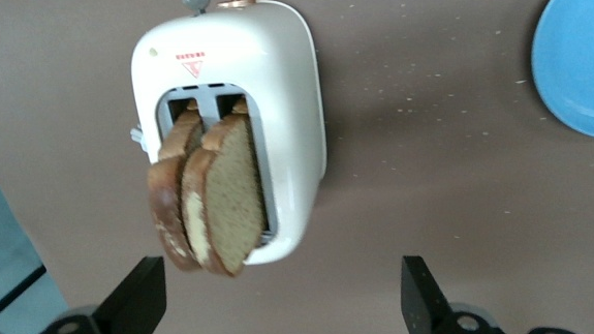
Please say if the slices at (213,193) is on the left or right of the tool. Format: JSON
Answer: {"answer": "left"}
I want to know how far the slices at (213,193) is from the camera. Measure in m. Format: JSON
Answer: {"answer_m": 0.273}
